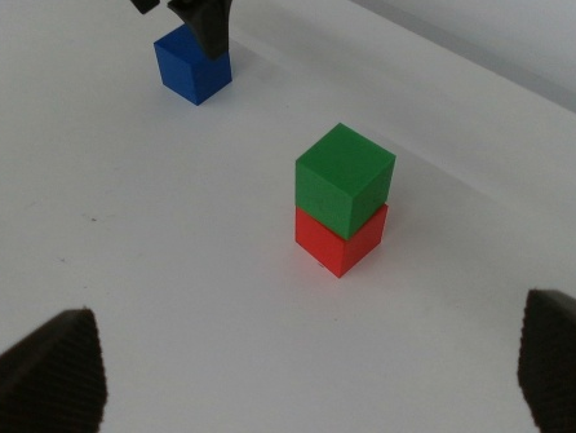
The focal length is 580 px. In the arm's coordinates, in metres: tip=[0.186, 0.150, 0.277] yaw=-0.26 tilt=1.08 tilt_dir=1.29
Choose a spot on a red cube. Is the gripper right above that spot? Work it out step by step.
Red cube: pixel (341, 242)
Going straight down, the gripper lands: below the picture
Offset right in the picture ≈ 0.038 m
Offset up in the picture ≈ 0.200 m
Picture right, in the arm's axes = (cos(yaw), sin(yaw)) = (cos(-0.26), sin(-0.26)) = (0.966, -0.257)
Picture up, in the arm's axes = (-sin(yaw), cos(yaw)) = (0.257, 0.966)
Move = offset right * picture right + offset up * picture up = 0.038 * (0.966, -0.257) + 0.200 * (0.257, 0.966) = (0.088, 0.183) m
New position = tip + move = (0.186, 0.150) + (0.088, 0.183) = (0.274, 0.333) m
Length of the move = sqrt(0.088^2 + 0.183^2) = 0.203 m
Lined up (within 0.02 m)? 0.203 >= 0.02, so no
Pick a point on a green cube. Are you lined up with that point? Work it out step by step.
Green cube: pixel (345, 177)
Going straight down, the gripper lands: below the picture
Offset right in the picture ≈ 0.036 m
Offset up in the picture ≈ 0.212 m
Picture right, in the arm's axes = (cos(yaw), sin(yaw)) = (cos(-0.26), sin(-0.26)) = (0.966, -0.257)
Picture up, in the arm's axes = (-sin(yaw), cos(yaw)) = (0.257, 0.966)
Move = offset right * picture right + offset up * picture up = 0.036 * (0.966, -0.257) + 0.212 * (0.257, 0.966) = (0.089, 0.196) m
New position = tip + move = (0.186, 0.150) + (0.089, 0.196) = (0.275, 0.346) m
Length of the move = sqrt(0.089^2 + 0.196^2) = 0.215 m
Lined up (within 0.02 m)? 0.215 >= 0.02, so no
